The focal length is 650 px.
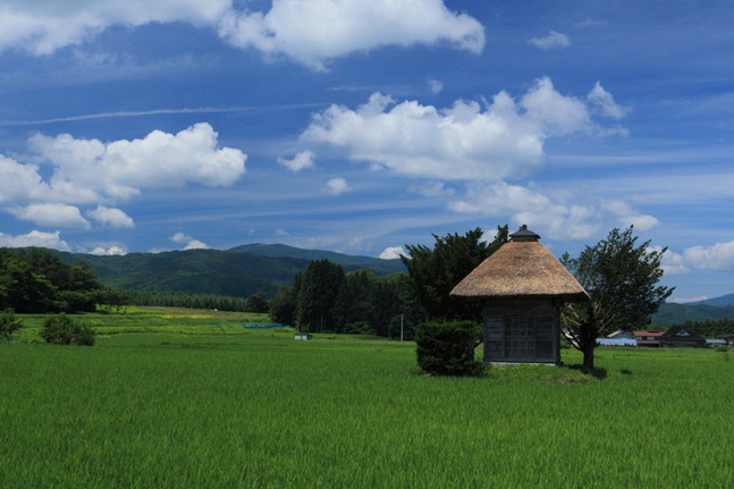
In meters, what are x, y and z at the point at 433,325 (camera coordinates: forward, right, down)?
(24.38, 2.53, 3.05)

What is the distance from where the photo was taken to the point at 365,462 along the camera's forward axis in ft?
31.7

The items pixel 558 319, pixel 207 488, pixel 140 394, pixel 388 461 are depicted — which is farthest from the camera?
pixel 558 319

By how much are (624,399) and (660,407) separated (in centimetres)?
155

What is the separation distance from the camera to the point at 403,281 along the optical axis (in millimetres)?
32347

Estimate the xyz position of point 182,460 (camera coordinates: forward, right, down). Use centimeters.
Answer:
(958, -273, 319)

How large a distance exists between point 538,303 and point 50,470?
2114cm

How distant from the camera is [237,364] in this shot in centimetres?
3022

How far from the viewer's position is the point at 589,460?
9989mm

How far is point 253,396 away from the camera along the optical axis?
17.5 meters

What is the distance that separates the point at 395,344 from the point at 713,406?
5616 centimetres

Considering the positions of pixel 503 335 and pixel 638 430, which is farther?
pixel 503 335

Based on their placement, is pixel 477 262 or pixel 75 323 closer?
pixel 477 262

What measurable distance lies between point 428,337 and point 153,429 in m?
14.3

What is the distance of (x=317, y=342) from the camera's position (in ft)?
240

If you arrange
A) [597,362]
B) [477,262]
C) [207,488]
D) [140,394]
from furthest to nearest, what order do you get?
[597,362]
[477,262]
[140,394]
[207,488]

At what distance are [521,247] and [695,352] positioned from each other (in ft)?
183

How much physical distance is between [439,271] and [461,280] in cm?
226

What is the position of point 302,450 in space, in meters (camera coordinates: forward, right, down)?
(10.39, -1.04, 3.32)

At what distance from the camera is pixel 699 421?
1432 centimetres

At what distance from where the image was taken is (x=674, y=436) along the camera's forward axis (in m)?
12.4

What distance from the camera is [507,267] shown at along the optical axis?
26.9m

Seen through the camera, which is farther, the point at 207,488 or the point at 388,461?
the point at 388,461
